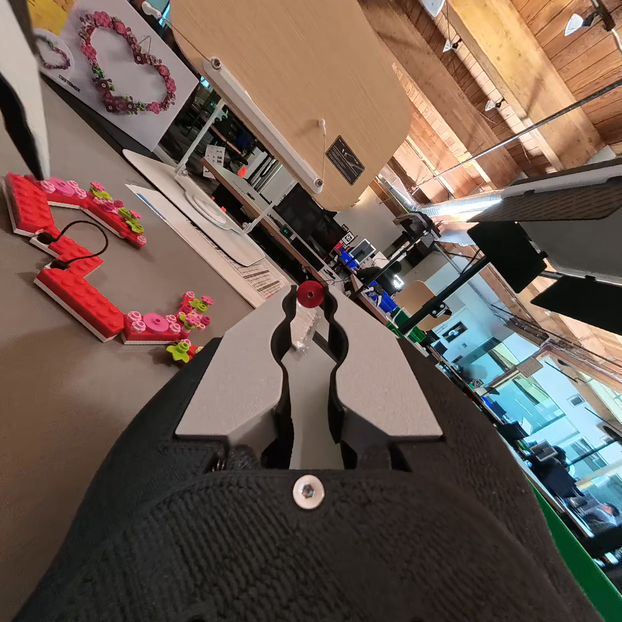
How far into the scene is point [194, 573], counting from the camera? 0.041 m.
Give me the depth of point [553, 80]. 2.519 m.
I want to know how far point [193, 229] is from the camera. 0.356 m.
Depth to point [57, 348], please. 0.129 m.
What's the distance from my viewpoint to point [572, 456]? 4.642 m.
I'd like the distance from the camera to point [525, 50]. 2.475 m.
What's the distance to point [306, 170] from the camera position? 0.399 m.
